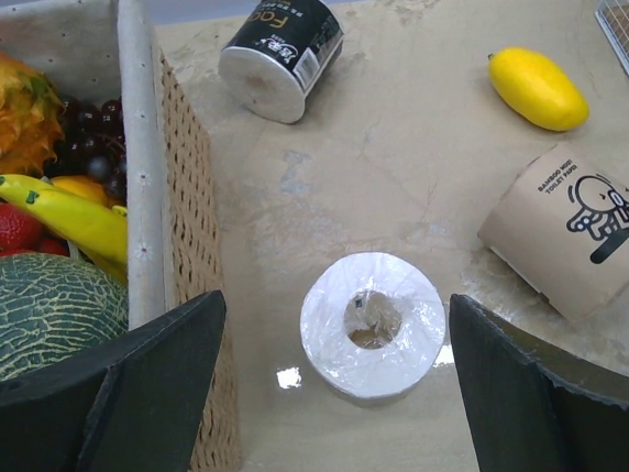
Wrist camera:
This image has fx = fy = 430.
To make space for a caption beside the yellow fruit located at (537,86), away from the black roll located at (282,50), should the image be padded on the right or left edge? right
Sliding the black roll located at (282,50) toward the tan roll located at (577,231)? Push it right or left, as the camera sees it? right
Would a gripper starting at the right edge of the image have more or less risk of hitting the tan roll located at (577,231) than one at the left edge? more
